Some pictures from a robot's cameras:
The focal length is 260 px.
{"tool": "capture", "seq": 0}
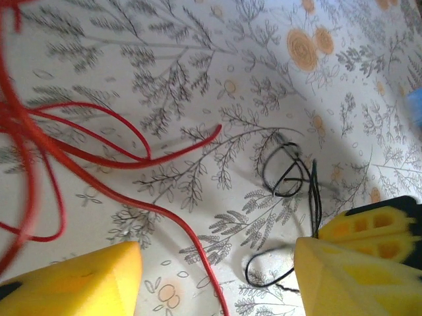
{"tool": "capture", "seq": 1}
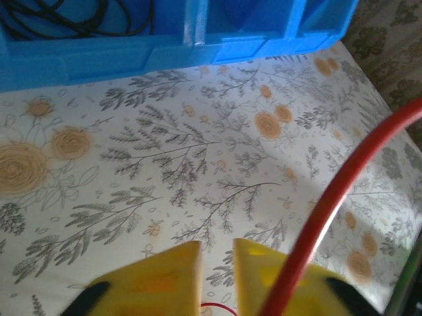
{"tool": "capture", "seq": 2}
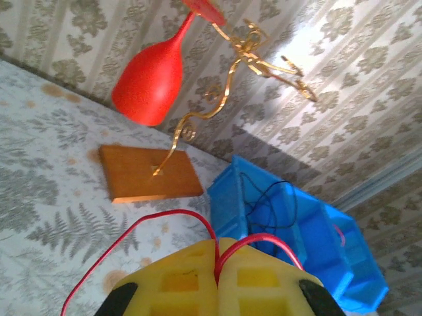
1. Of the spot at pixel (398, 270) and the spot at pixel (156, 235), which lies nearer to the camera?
The spot at pixel (156, 235).
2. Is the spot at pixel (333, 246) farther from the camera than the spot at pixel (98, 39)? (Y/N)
Y.
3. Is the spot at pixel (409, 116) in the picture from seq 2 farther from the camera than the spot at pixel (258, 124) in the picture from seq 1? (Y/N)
Y.
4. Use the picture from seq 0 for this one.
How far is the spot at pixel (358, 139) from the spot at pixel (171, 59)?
~8.0 inches.
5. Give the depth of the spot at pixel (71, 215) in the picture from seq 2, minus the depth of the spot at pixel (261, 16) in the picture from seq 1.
2.5 inches.
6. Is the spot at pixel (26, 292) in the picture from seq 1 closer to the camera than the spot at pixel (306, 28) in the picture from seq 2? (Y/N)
Y.
